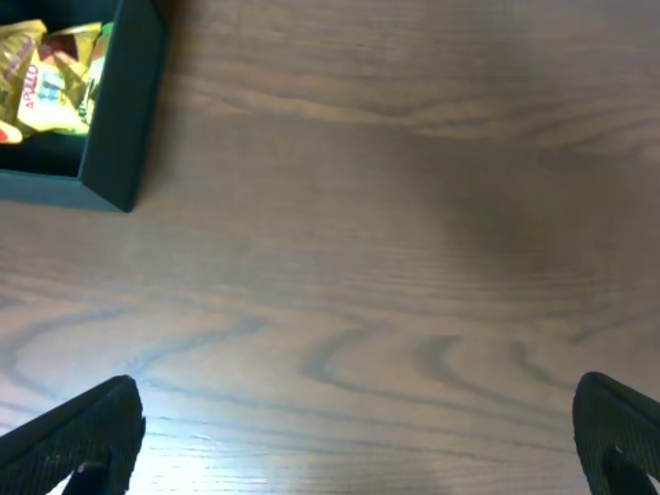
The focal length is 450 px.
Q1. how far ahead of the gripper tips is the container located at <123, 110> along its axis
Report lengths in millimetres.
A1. 275 millimetres

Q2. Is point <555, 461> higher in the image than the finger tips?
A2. No

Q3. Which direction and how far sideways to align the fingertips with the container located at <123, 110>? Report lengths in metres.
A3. Left 0.175 metres

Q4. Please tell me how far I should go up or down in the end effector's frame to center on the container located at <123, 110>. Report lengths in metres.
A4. Up 0.025 metres

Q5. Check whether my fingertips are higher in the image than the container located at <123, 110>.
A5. No

